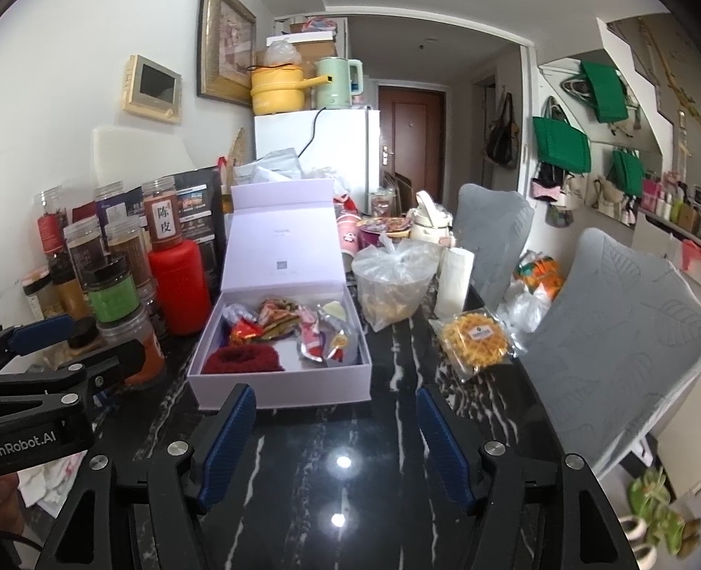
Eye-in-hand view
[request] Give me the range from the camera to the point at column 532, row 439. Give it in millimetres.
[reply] Depth: 277 millimetres.
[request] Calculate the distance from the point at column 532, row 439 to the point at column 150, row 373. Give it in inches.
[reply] Close to 20.6 inches.
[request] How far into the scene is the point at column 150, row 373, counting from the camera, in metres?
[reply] Somewhere near 0.341 metres.
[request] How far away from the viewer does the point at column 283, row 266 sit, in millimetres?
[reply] 529 millimetres.
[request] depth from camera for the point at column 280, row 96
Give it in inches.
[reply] Around 38.6 inches.
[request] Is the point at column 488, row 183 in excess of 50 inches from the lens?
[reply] yes
